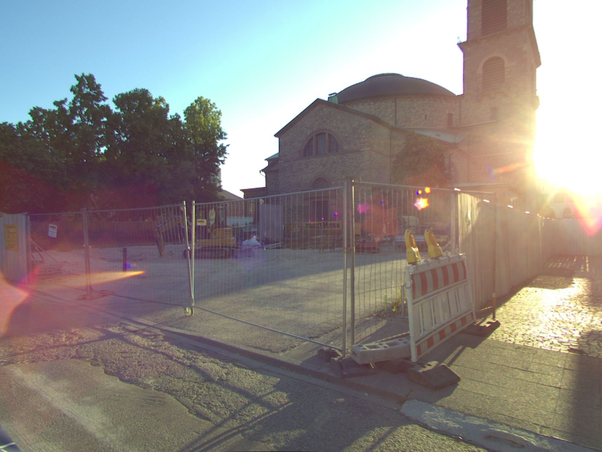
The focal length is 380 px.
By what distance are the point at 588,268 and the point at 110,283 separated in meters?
16.8

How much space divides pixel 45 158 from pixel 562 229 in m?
33.9

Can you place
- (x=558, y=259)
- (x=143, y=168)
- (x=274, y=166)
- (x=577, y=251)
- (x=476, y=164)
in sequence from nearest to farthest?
1. (x=558, y=259)
2. (x=577, y=251)
3. (x=143, y=168)
4. (x=476, y=164)
5. (x=274, y=166)

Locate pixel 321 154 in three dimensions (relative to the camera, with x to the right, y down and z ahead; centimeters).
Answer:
(292, -1027, 5609)

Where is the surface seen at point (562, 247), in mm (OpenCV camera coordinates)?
(15018, 1207, 22765)

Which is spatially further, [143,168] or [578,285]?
[143,168]

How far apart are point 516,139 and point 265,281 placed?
5631cm

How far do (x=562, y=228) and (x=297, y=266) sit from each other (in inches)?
704

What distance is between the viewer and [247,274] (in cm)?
1105

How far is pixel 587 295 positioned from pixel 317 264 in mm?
8001

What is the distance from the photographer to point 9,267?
1113cm

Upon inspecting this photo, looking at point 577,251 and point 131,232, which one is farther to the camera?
point 131,232

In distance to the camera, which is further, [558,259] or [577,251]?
[577,251]

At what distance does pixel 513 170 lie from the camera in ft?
181

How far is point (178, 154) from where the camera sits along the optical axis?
51.4 meters

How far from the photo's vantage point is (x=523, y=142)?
54.4m

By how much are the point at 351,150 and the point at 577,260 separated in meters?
36.2

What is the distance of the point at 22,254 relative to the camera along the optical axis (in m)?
10.3

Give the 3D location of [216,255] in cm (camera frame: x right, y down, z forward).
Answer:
(-411, 139, 1794)

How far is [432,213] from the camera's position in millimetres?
38472

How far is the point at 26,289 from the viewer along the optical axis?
31.2 ft

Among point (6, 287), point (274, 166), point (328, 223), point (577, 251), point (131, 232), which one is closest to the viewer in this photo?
point (6, 287)

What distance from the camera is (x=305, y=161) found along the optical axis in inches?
2242
